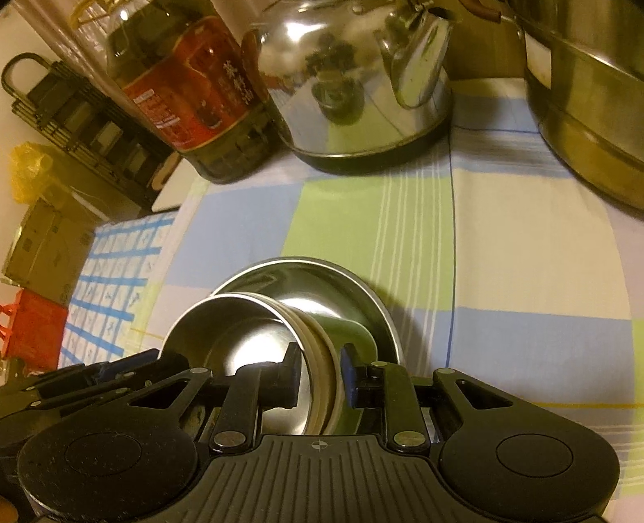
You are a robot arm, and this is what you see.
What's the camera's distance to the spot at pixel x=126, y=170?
Approx. 1709 mm.
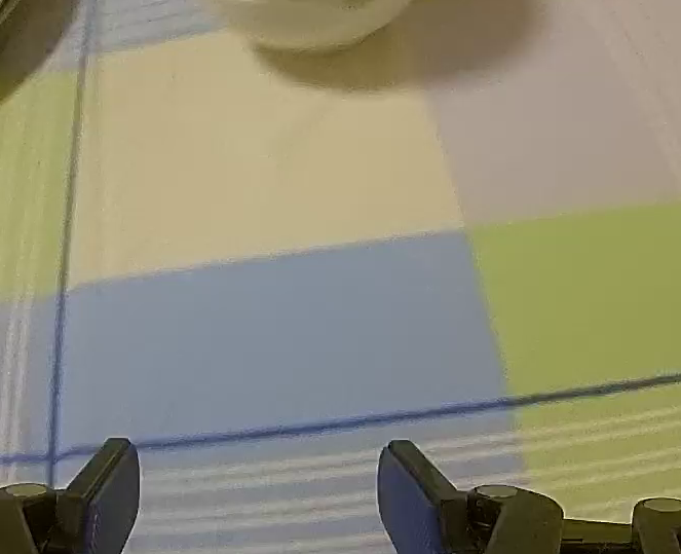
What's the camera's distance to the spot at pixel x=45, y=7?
Approx. 433 mm.
